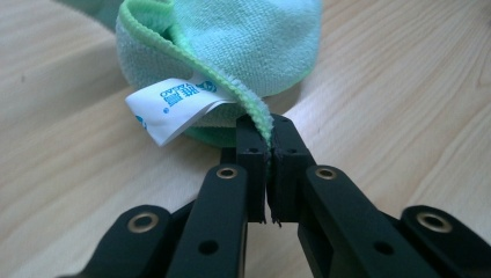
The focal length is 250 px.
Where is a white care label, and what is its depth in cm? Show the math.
Location: (169, 104)
Edge pixels: (141, 123), (209, 81)
Size in the image = sqrt((209 - 141)^2 + (123 - 81)^2) = 80 px
Real size: about 3.3 cm
Depth = focal length * real size / size in the image = 250 * 3.3 / 80 = 10.3 cm
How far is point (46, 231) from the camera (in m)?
0.130
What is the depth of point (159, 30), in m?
0.134
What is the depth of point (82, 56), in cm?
18.3
